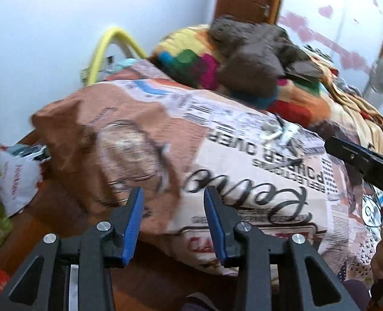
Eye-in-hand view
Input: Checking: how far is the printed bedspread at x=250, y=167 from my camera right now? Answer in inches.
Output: 14.8 in from the camera.
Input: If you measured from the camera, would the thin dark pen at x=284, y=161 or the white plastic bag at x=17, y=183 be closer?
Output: That would be the thin dark pen.
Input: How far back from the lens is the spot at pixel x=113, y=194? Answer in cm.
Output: Roughly 32.8 cm.
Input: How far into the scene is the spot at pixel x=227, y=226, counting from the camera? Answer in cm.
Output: About 7.9 cm from the camera.
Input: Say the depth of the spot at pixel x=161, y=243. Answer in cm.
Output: Somewhere near 35.7 cm.
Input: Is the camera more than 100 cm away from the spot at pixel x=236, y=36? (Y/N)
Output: N.
